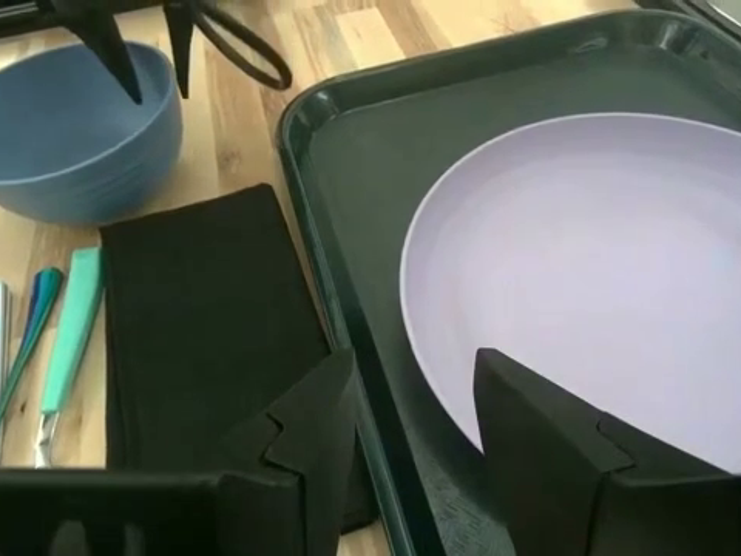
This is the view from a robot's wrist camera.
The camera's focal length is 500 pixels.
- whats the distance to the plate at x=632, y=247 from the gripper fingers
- 0.245 metres
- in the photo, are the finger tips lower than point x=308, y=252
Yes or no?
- Yes
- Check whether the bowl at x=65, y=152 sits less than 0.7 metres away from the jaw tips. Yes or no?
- Yes
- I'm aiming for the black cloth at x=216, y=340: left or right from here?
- Left
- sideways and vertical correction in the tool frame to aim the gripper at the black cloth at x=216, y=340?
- Left: 0.097 metres, then down: 0.077 metres
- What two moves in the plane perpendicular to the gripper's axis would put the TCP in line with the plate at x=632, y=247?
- Right: 0.148 metres, then down: 0.030 metres
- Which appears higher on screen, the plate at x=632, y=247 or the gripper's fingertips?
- The plate at x=632, y=247
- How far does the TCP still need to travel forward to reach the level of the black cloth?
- 0.163 metres
